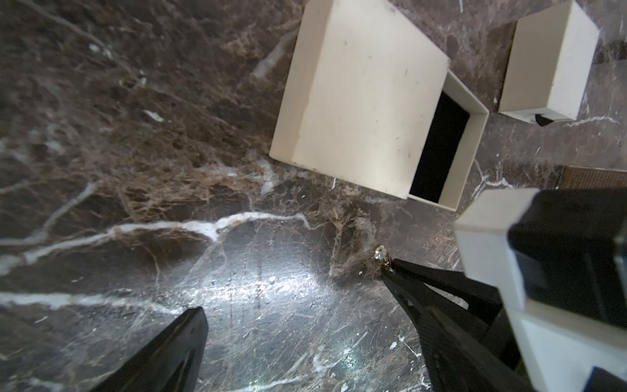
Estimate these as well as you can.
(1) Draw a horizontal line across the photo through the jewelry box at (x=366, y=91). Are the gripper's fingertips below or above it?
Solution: below
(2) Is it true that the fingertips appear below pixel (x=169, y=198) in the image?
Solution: yes
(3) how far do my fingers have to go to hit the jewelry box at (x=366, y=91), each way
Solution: right: 0.03 metres, up: 0.08 metres and forward: 0.05 metres
